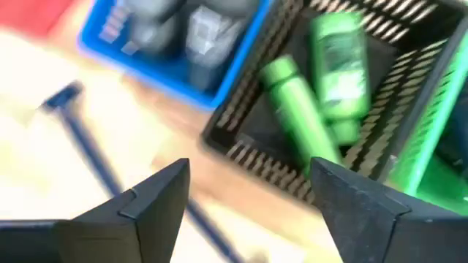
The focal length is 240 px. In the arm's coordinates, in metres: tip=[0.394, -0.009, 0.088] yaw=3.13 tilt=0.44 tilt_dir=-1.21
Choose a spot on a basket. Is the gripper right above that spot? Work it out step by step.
Basket: pixel (248, 139)
Where the gripper would land: (263, 160)
Gap right in the image ≈ -0.013 m
Gap up in the image ≈ 0.017 m
Image right, in the arm's axes = (cos(yaw), sin(yaw)) = (cos(3.13), sin(3.13)) = (-1.000, 0.012)
Image up, in the arm's axes = (-sin(yaw), cos(yaw)) = (-0.012, -1.000)
Move = gap right × image right + gap up × image up = -0.013 × (-1.000, 0.012) + 0.017 × (-0.012, -1.000) = (0.013, -0.017) m
New position = tip + move = (0.394, -0.009) + (0.013, -0.017) = (0.407, -0.026) m
Distance to move = √(0.013² + (-0.017)²) = 0.021 m
Lined up (within 0.02 m)? 0.021 ≥ 0.02, so no
